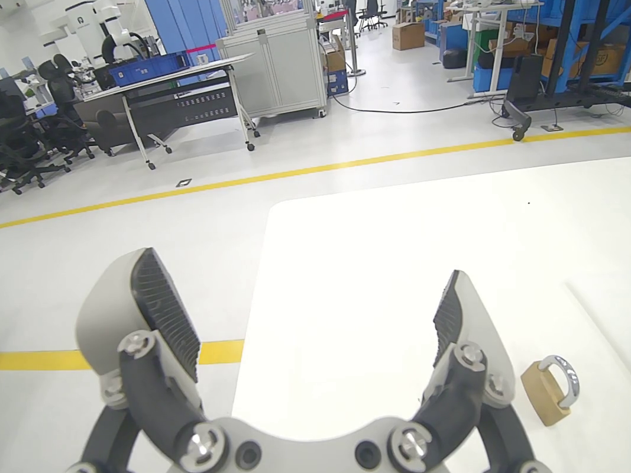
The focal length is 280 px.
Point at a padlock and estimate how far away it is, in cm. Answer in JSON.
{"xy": [552, 389], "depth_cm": 21.8}
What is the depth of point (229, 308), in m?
1.279
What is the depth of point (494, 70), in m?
2.535
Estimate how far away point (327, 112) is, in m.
2.920
